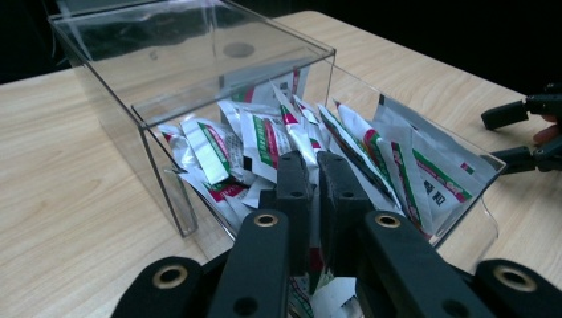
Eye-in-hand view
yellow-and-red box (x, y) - yellow-and-red box not found
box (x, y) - 448,182
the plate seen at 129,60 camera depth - not in view
